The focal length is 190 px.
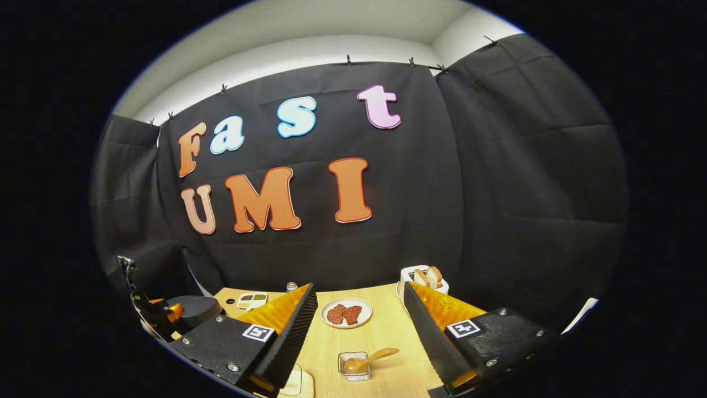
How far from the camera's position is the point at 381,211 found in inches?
30.21

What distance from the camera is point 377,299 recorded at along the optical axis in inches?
24.98

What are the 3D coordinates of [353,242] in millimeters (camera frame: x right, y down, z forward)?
(0, 211, 770)

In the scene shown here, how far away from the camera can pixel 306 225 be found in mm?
761

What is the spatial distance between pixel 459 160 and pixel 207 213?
134.0 centimetres

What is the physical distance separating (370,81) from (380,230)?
0.813 meters

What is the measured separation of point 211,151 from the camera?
0.711 m

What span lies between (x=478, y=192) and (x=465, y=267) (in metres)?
0.431

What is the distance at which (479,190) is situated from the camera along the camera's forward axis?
0.692 metres

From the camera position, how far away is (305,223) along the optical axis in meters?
0.761

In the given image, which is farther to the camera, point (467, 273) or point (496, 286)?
point (467, 273)

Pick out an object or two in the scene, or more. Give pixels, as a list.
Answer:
- wooden spoon (371, 359)

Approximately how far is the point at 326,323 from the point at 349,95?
1.072m

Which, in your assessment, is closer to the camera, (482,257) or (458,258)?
(482,257)

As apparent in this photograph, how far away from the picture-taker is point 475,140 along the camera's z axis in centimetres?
68.2

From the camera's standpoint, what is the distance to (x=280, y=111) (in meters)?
0.714

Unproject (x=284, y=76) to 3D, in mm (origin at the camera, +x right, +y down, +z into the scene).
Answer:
(-357, -718, 699)
